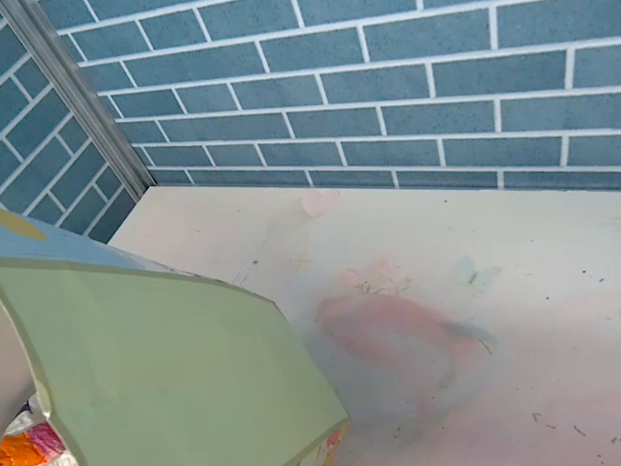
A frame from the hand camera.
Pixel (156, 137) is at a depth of 78.0 centimetres.
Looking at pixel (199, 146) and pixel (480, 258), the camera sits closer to pixel (480, 258).
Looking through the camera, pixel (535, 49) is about 47.3 centimetres away.
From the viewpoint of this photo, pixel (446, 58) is 51.2 centimetres away.
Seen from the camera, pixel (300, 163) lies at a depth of 69.4 centimetres.
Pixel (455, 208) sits 55.7 centimetres from the camera.
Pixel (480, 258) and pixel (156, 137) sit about 51.1 centimetres from each other.
